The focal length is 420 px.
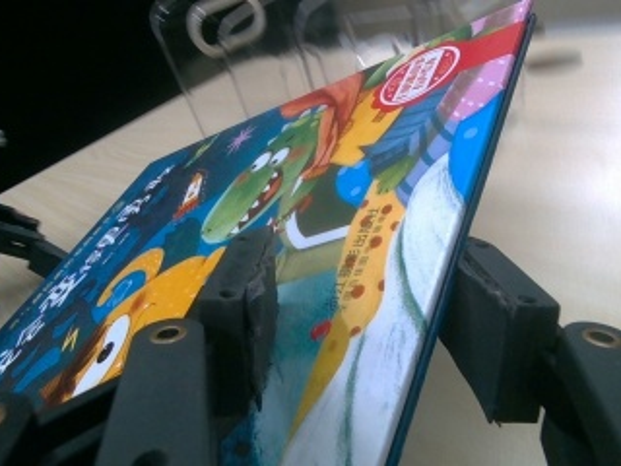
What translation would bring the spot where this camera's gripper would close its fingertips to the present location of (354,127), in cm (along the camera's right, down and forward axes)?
(0.7, -5.0, 6.2)

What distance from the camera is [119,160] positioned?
20.80 inches

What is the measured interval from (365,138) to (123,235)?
15.9 centimetres

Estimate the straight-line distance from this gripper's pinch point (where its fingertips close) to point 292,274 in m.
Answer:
0.017

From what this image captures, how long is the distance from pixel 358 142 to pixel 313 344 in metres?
0.098

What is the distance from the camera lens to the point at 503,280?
75mm

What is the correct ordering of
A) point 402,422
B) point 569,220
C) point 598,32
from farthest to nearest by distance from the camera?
point 598,32 → point 569,220 → point 402,422

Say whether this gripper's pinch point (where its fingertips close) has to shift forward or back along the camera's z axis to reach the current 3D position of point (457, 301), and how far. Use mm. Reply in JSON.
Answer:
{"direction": "back", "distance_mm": 27}

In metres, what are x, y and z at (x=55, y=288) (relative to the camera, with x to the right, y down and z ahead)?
(-0.150, 0.032, 0.250)

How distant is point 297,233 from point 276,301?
3.9 centimetres

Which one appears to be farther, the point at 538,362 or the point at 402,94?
the point at 402,94

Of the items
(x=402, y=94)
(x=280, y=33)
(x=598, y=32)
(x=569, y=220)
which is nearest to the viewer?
(x=402, y=94)

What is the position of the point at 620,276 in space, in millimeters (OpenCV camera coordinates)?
(143, 20, 190)

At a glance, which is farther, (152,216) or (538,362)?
(152,216)

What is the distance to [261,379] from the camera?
0.275 feet

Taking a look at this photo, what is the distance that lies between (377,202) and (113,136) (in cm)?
60.9

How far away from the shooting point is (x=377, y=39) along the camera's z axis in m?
0.297

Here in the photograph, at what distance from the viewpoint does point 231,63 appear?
1.037 ft

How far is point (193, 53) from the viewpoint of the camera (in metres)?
0.366

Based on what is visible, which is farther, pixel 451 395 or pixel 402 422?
pixel 451 395

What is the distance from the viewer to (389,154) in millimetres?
134

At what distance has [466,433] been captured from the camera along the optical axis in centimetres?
15.7

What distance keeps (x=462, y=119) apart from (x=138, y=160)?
46.4cm

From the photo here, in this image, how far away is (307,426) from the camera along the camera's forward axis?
7.5 cm

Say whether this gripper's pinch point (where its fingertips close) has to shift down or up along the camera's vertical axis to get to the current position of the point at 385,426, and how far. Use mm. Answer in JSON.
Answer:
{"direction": "down", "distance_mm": 24}

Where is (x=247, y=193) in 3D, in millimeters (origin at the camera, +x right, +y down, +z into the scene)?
(-28, -18, 190)

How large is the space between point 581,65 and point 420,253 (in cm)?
39.6
